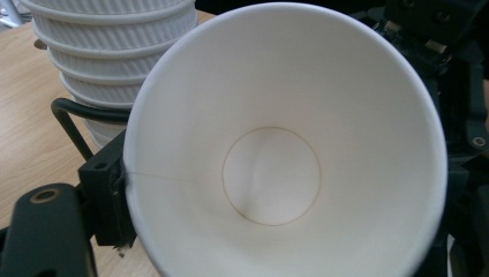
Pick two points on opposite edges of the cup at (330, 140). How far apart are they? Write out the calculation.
Actual span ≈ 8.7 cm
Edges: (126, 140), (444, 140)
Apparent span = 444 - 126 = 318 px
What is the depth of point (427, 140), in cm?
6.7
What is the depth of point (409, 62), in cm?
14.8
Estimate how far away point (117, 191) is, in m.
0.07
